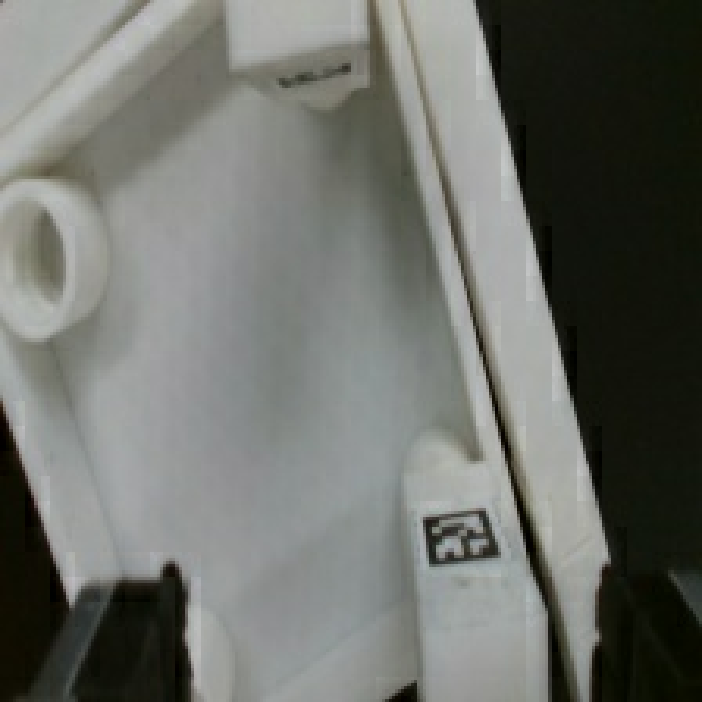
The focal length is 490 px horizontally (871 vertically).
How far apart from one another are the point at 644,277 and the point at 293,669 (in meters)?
0.174

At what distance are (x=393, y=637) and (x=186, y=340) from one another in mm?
110

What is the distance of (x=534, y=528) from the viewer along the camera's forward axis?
0.611ft

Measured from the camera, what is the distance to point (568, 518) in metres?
0.183

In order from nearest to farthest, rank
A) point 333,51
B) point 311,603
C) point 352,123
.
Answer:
point 333,51 → point 352,123 → point 311,603

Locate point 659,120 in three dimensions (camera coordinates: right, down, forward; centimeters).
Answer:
(11.7, -4.9, 19.2)

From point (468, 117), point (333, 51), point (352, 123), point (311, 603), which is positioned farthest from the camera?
point (311, 603)

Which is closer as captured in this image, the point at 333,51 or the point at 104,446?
the point at 333,51

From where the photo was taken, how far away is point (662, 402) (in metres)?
0.204

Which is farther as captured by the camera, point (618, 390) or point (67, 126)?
point (618, 390)

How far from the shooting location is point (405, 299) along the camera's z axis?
0.661 feet

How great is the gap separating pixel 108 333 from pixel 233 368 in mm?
52

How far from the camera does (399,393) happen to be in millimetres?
206

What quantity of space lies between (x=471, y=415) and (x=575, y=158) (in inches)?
2.80

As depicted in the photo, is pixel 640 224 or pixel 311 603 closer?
pixel 640 224

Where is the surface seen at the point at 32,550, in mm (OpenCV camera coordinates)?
(-142, 51, 218)

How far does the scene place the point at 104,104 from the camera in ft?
0.599

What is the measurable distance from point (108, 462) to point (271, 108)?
0.110 m

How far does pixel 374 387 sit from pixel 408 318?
22 millimetres

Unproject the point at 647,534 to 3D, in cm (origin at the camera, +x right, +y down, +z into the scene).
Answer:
(12.3, 4.5, 21.0)

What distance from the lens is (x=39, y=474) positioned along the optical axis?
0.621ft

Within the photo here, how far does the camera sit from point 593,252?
198 mm

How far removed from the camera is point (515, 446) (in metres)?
0.182
